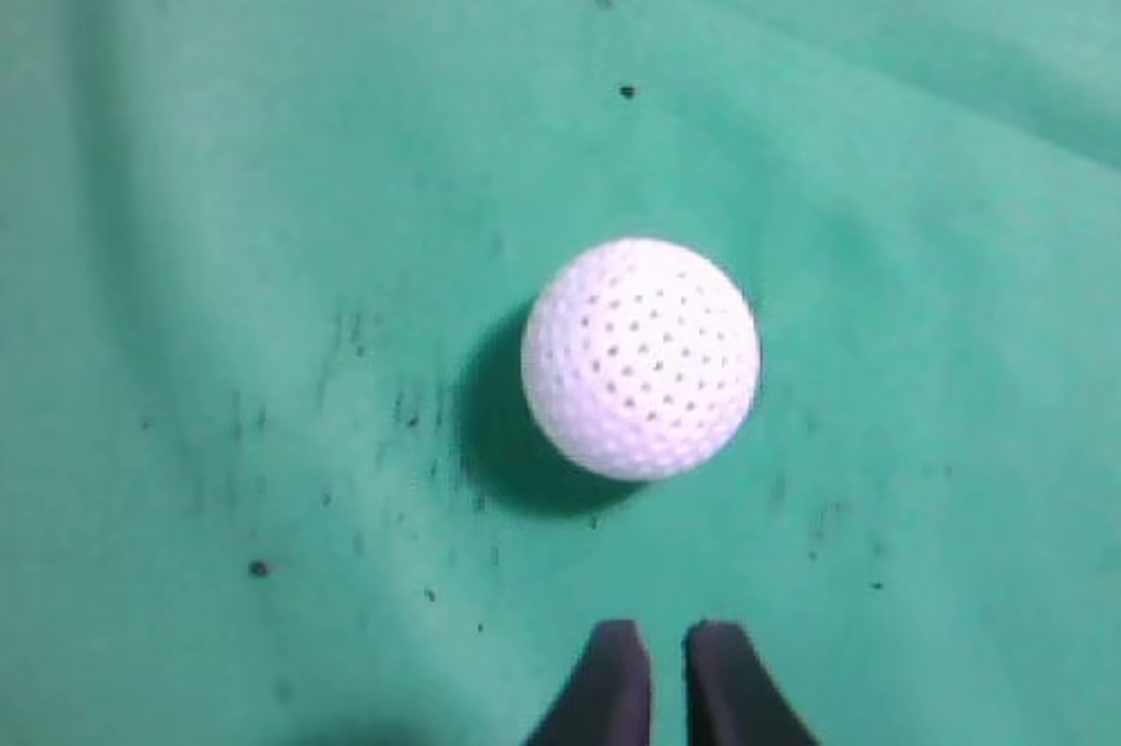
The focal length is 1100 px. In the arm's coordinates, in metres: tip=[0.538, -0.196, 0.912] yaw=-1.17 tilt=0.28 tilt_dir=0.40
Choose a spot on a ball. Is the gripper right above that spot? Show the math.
Ball: at (641, 359)
Going straight down, the gripper lands at: (650, 481)
Gap right in the picture ≈ -0.001 m
Gap up in the picture ≈ 0.020 m
Picture right, in the arm's axes = (cos(yaw), sin(yaw)) = (cos(-1.17), sin(-1.17)) = (0.390, -0.921)
Picture up, in the arm's axes = (-sin(yaw), cos(yaw)) = (0.921, 0.390)
Move = gap right · picture right + gap up · picture up = -0.001 · (0.390, -0.921) + 0.020 · (0.921, 0.390) = (0.018, 0.009) m
Target = tip + move = (0.538, -0.196) + (0.018, 0.009) = (0.556, -0.187) m
Length of the move = √(0.018² + 0.009²) = 0.02012 m
Lined up (within 0.02 m)? 0.02012 ≥ 0.02, so no
